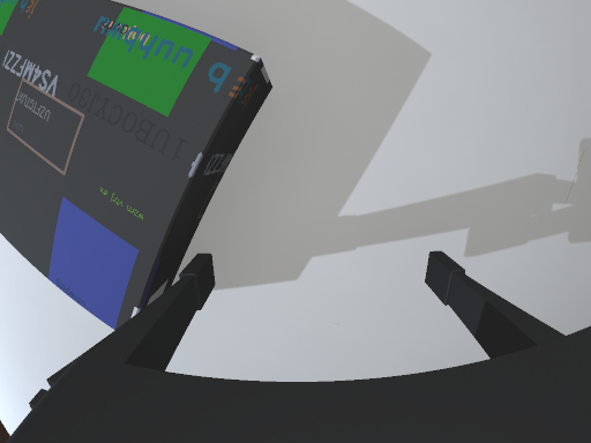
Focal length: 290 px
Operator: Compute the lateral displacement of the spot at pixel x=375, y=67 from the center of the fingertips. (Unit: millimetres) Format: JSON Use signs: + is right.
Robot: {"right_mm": 23}
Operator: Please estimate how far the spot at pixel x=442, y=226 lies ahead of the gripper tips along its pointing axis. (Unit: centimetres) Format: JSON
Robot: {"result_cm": 1.7}
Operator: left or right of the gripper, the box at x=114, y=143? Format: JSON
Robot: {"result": "left"}
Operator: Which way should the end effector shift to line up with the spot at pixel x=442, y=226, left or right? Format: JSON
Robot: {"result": "right"}
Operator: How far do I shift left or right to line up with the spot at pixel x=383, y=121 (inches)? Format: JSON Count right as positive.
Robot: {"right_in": 1.0}
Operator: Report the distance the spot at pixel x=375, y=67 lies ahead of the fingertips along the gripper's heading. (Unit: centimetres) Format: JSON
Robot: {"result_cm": 1.8}
